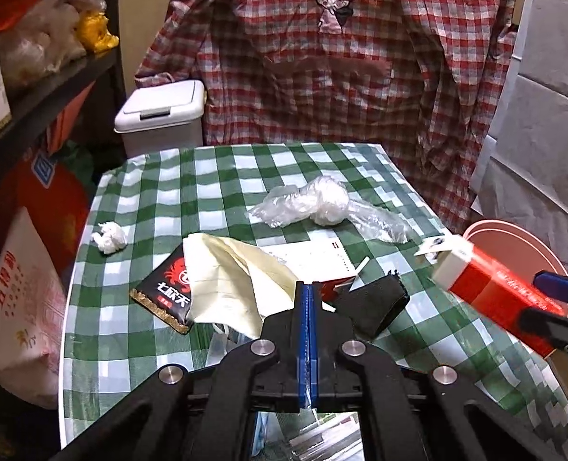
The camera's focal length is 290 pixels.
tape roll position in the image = not in view
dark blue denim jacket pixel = can't see any dark blue denim jacket
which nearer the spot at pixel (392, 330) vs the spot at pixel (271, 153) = the spot at pixel (392, 330)
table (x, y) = (156, 192)
